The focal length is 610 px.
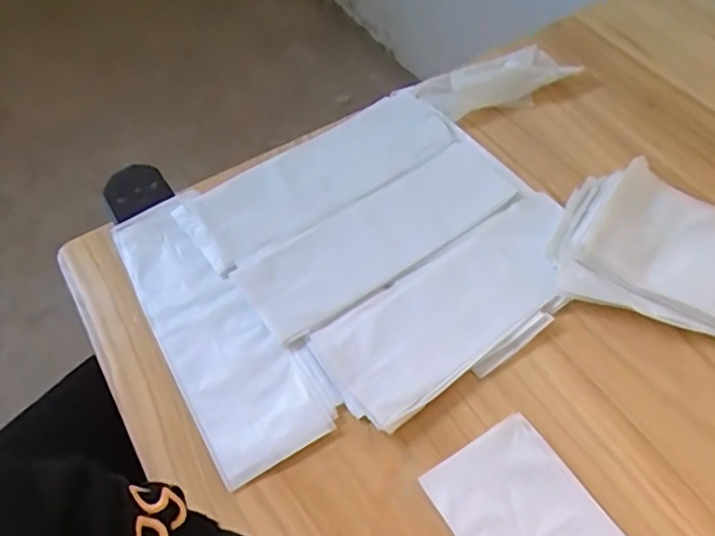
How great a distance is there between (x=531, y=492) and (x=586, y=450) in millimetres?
54

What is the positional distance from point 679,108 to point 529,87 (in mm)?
147

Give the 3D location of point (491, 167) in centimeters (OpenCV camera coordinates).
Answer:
(12.5, -9.4, 57.6)

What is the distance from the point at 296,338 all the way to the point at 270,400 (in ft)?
0.17

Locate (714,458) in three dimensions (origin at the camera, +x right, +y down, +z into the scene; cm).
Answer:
(24.2, 12.9, 42.6)

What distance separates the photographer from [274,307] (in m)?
0.50

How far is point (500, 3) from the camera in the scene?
1344 millimetres

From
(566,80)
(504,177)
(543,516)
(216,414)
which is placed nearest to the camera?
(543,516)

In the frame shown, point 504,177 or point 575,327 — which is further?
point 504,177

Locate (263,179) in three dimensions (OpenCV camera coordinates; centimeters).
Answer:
(-8.8, -8.2, 56.9)

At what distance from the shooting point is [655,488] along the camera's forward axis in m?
0.42

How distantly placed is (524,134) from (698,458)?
0.34 m

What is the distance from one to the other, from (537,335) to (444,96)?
28.2cm

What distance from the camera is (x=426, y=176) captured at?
573 millimetres

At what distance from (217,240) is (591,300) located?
31.1 cm

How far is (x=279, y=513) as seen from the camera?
1.334 ft

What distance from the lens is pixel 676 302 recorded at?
1.543 ft

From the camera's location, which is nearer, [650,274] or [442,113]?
[650,274]

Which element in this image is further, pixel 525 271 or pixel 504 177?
pixel 504 177

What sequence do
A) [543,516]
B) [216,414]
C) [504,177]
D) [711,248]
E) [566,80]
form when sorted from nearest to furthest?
[543,516], [216,414], [711,248], [504,177], [566,80]

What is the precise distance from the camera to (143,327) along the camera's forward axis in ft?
1.61

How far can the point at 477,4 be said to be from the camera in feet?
4.43

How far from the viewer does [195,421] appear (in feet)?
1.42
